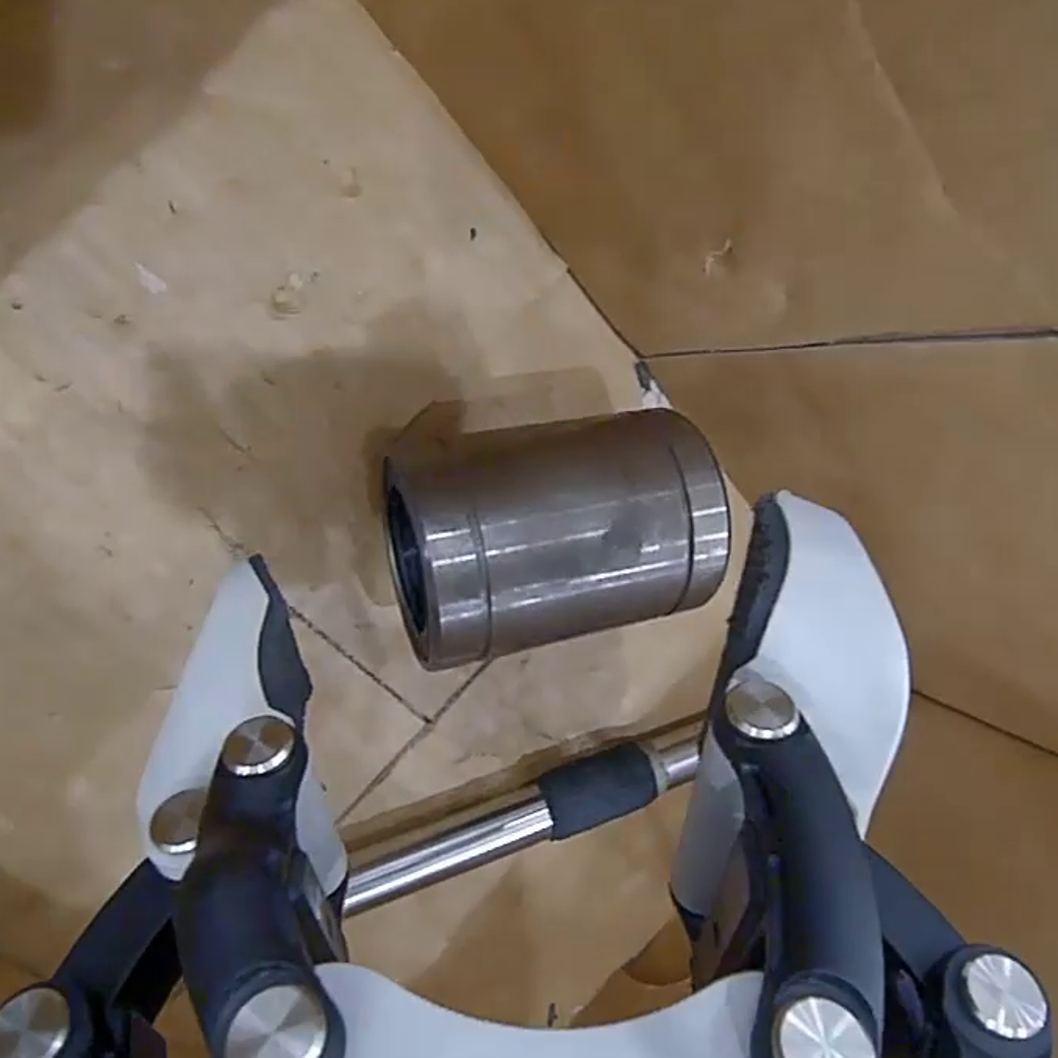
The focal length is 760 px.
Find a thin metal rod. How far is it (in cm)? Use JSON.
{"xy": [471, 846], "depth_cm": 19.5}
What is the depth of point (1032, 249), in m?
0.10
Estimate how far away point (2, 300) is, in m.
0.15
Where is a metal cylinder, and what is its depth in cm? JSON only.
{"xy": [527, 536], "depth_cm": 15.0}
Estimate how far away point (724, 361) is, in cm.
17.4
